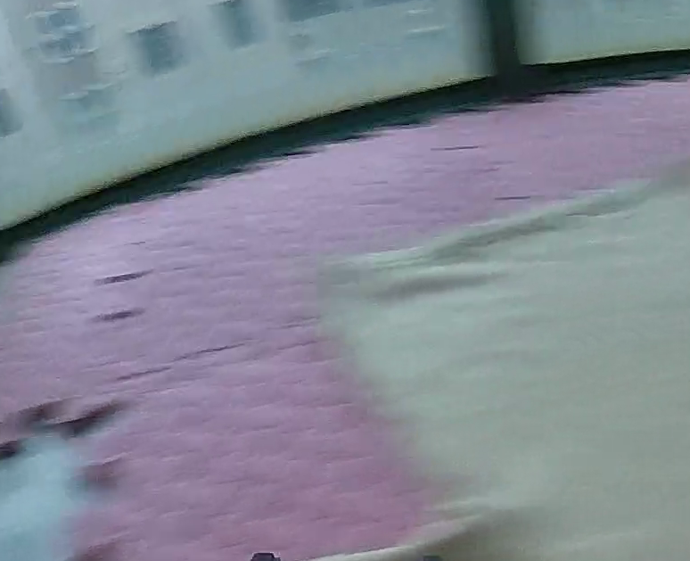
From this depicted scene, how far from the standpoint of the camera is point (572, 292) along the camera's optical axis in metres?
0.353

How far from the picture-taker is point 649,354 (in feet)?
0.979

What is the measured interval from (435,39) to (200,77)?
9.51 inches

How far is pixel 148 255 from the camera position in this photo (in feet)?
1.704

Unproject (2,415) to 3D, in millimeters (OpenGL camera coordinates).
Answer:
(-228, -80, -391)

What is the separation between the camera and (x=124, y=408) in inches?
14.19

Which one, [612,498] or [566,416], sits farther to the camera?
[566,416]

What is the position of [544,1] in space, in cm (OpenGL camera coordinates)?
(20.9, 31.0, -65.1)

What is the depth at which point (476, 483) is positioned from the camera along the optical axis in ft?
0.844

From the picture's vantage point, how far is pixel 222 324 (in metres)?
0.406

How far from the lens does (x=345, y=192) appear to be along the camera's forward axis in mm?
529

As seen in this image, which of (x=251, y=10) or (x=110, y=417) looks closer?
(x=110, y=417)

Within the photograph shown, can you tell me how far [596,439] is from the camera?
0.859 feet

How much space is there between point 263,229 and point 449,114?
0.254 meters

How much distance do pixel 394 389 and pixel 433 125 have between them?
372mm

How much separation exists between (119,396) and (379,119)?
1.340ft

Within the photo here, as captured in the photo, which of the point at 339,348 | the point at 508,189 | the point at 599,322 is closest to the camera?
the point at 599,322

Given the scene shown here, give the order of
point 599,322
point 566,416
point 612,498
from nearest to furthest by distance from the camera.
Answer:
point 612,498 → point 566,416 → point 599,322

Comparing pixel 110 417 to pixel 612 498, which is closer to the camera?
pixel 612 498

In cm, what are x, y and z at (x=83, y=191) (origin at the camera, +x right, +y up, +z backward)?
(-27.8, 10.4, -67.3)

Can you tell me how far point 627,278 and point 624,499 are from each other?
15.9 centimetres

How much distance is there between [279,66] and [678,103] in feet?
1.299

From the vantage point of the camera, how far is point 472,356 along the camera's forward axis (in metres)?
0.327
